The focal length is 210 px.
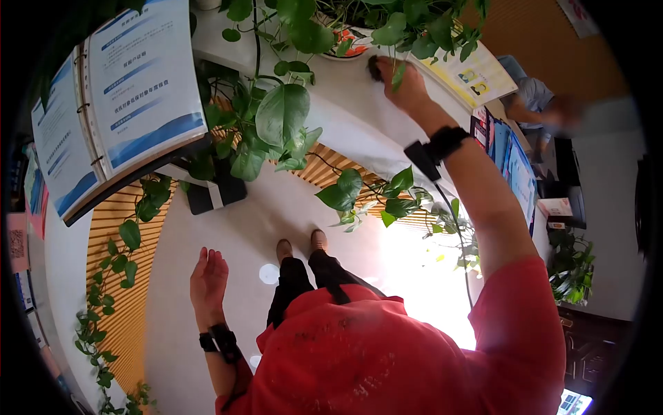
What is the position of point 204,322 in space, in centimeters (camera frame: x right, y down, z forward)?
(-22.2, 20.4, 28.3)

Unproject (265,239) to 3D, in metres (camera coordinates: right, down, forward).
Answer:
(-0.363, 0.186, 1.130)

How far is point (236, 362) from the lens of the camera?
9.84 inches

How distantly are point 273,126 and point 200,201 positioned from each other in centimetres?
97.7

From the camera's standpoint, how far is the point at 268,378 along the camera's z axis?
0.164 meters

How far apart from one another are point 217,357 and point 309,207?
0.987 m

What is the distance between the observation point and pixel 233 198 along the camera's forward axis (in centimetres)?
106.5

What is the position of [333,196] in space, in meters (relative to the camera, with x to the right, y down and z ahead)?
(0.008, -0.027, 0.646)

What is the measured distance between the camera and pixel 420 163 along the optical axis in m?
0.296

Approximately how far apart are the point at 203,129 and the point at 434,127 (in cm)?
34.5

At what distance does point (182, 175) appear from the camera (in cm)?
97.0

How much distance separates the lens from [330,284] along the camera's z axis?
40.8 centimetres

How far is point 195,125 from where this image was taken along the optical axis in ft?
0.898

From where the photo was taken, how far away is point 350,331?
0.194 m

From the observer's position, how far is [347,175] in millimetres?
604

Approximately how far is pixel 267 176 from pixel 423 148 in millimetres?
970
